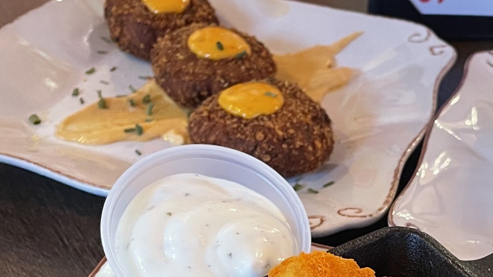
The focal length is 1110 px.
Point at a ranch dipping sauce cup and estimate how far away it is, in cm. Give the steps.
Location: (200, 225)
Endpoints: (101, 242), (302, 204)
Size in pixels = √((302 − 101)² + (242 − 204)²) = 205 px
Real size ≈ 6.9 cm
Distance = focal length × real size / size in pixels = 1110 × 6.9 / 205 = 37.4 cm
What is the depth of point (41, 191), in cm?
43.4
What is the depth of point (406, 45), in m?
0.537
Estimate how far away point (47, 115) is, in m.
0.475
